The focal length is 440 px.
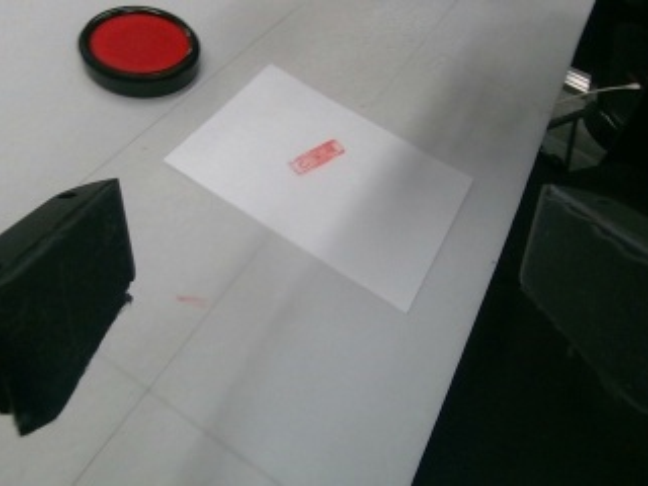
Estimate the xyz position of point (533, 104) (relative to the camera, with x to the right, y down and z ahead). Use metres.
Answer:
(0.152, -0.101, 0.328)

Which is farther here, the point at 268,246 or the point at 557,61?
the point at 557,61

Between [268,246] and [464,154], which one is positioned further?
[464,154]

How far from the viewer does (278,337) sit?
7.67 inches

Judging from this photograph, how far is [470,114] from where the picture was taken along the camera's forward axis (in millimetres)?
306

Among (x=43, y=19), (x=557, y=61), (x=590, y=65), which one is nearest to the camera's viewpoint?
(x=43, y=19)

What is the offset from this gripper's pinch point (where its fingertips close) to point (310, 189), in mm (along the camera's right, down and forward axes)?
(-6, -25, 133)

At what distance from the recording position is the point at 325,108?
27.6 cm

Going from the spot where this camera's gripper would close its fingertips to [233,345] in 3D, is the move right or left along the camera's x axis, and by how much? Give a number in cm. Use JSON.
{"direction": "left", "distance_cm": 3.7}

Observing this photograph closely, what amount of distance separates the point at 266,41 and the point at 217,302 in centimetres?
19.3

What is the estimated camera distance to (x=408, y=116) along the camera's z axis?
0.290 metres

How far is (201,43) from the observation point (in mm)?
282

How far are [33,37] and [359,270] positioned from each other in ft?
0.782

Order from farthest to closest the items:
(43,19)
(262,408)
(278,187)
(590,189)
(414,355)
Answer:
(590,189)
(43,19)
(278,187)
(414,355)
(262,408)

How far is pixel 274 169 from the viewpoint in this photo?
0.796ft

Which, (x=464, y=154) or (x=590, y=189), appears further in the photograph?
(x=590, y=189)

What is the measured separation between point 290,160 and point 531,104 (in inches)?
7.66

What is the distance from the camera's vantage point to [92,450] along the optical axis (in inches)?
6.12

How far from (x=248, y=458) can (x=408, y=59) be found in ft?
0.917

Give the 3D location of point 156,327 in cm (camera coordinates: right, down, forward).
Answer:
(-7.2, 3.6, 18.4)

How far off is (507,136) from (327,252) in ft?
0.538

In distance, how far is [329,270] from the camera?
0.218 metres

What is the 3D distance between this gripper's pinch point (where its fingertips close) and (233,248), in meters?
0.112

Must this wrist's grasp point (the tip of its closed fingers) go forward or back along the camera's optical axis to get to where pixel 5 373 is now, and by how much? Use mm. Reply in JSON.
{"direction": "back", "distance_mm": 49}

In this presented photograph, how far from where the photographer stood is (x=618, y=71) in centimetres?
83.7

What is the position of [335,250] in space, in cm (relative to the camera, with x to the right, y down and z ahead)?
(0.5, 0.4, 22.5)

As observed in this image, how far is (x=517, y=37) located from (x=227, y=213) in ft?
0.978
